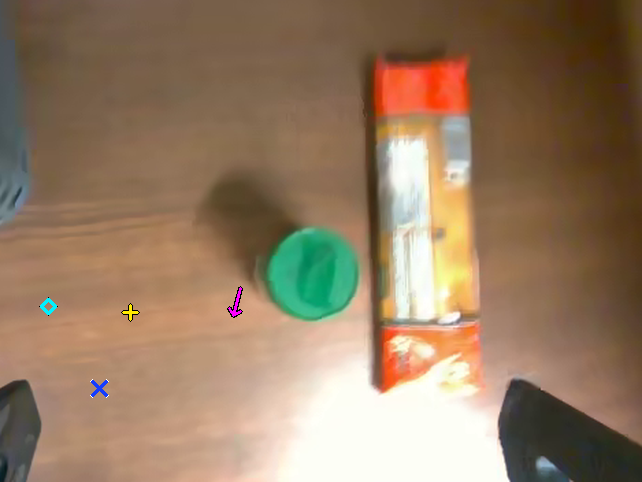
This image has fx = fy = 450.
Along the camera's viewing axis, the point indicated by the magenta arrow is 380mm out.
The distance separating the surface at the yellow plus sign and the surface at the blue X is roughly 66mm.
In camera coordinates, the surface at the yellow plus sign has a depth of 357mm.
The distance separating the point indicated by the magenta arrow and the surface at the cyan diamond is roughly 152mm.
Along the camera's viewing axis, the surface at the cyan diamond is 340mm out.
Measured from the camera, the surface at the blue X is 347mm away.
